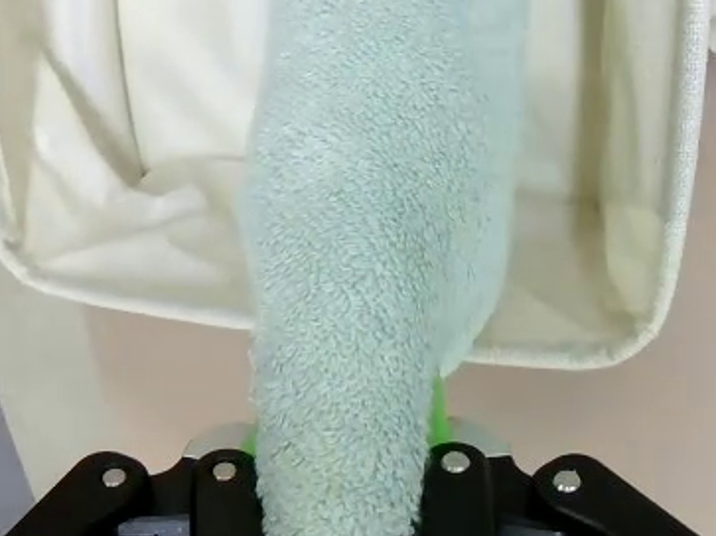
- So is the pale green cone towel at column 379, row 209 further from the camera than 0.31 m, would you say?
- nope
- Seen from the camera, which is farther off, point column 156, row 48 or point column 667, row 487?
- point column 667, row 487
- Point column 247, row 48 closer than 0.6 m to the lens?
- yep
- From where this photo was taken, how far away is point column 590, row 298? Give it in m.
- about 0.259 m
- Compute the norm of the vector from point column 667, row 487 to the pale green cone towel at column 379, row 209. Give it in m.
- about 0.398 m
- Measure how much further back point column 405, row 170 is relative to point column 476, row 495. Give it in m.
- about 0.026 m
